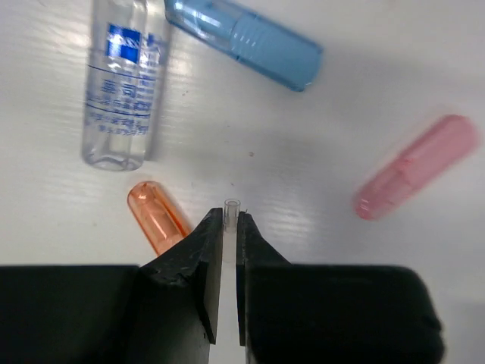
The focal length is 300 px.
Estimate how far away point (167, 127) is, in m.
0.174
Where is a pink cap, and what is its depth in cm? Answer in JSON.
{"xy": [452, 138], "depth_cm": 17.7}
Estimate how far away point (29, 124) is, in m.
0.167
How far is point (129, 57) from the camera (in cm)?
13.3
